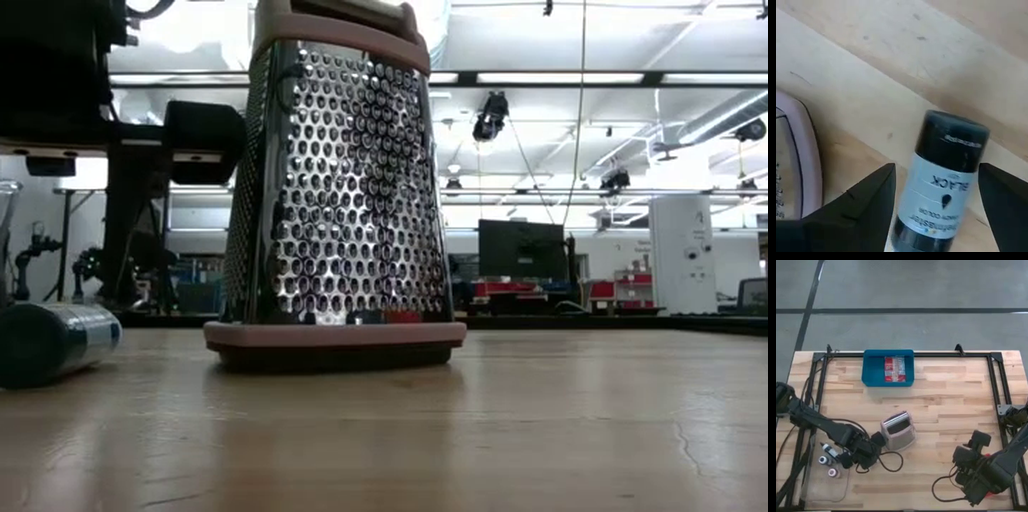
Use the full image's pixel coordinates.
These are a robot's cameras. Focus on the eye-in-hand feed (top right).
I want to know how far the small bottle seen at 939,192 is from the camera. In inches, please. Number only.
=> 4.2
What planar move lines the claw up with the small bottle seen at 939,192, no forward motion (inches)? Number only. Positive means right and down.
=> [+0.0, +0.3]
